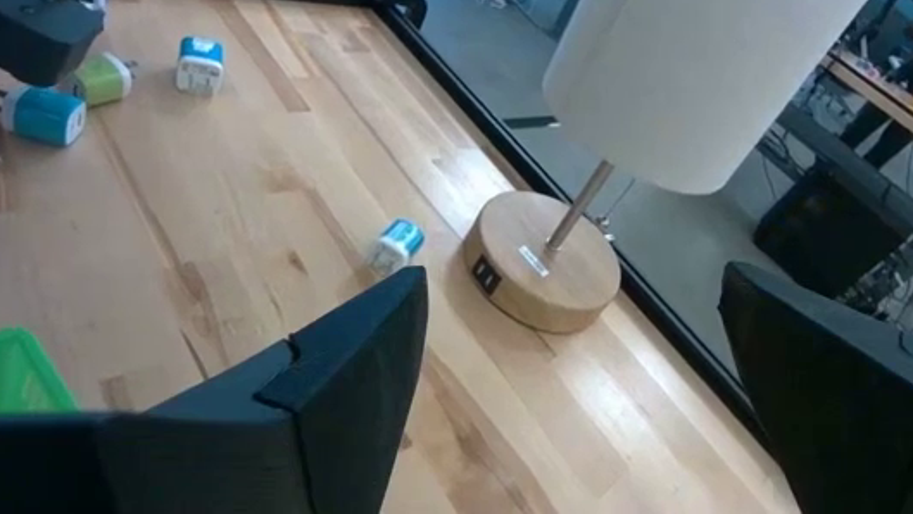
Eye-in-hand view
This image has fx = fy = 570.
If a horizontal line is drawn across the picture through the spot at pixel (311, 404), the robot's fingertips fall above it.
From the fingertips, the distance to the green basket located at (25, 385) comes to 27.1 cm.
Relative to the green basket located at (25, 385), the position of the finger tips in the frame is higher.
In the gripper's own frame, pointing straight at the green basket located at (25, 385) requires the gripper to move down.
